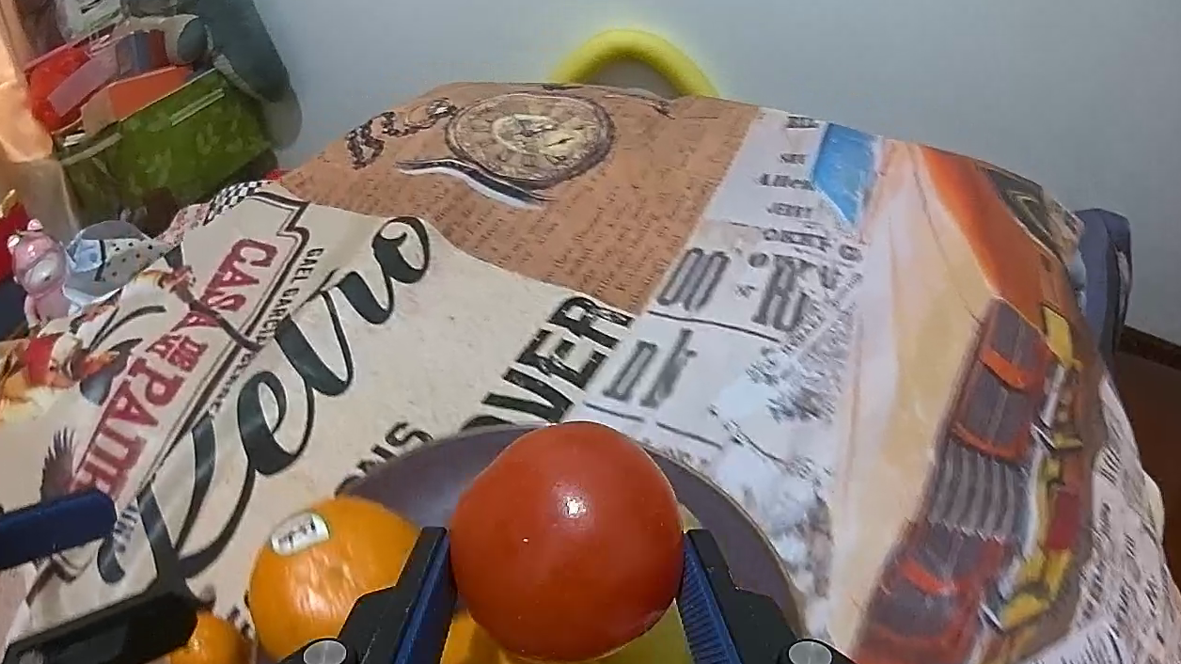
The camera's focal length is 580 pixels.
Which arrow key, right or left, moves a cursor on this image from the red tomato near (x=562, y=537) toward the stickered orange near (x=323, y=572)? Left
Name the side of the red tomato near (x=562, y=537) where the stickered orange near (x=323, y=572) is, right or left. Left
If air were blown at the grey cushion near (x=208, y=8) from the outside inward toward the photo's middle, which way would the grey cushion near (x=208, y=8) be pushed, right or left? Right
